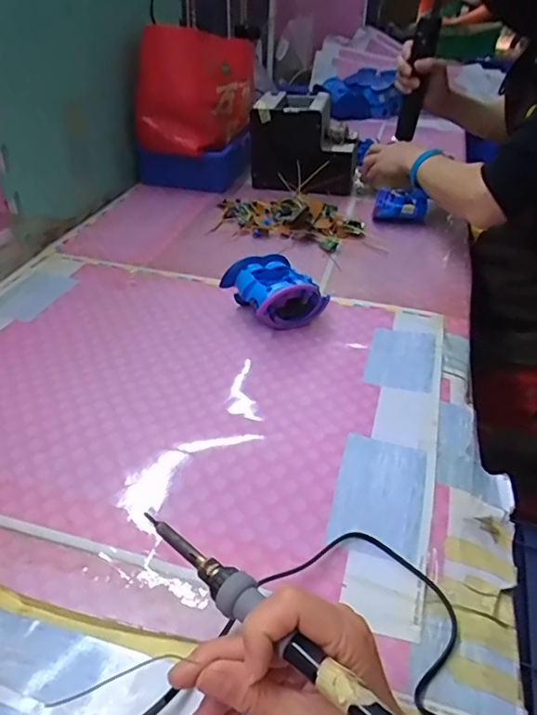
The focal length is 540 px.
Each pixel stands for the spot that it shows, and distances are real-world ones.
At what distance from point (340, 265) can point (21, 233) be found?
1.443 feet

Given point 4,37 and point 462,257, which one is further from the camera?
point 462,257

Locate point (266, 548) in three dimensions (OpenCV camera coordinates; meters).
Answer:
(-0.002, 0.146, 0.415)

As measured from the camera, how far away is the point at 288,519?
0.429 m

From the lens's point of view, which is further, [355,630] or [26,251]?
[26,251]

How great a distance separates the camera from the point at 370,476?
44.4 cm

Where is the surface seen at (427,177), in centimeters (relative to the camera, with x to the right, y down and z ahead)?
(22.5, -25.4, 76.5)

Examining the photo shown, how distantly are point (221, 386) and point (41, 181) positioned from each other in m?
0.439

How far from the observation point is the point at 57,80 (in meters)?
0.727

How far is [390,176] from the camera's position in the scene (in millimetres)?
910

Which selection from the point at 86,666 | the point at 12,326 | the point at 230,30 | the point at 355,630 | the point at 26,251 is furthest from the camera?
the point at 230,30

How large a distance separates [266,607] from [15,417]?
0.339 meters

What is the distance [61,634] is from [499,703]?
0.285m

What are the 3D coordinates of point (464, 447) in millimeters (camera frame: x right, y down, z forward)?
(175, 80, 485)

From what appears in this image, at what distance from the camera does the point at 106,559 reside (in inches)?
16.11

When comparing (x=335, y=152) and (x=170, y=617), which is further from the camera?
(x=335, y=152)

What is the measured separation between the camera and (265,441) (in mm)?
466

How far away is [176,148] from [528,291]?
66.3cm

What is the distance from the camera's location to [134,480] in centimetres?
44.9

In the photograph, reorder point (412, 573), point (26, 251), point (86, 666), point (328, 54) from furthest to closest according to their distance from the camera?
1. point (328, 54)
2. point (26, 251)
3. point (412, 573)
4. point (86, 666)

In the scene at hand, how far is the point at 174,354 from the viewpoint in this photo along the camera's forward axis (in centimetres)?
58.8

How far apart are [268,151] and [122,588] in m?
0.753

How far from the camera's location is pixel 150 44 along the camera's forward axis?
824 mm
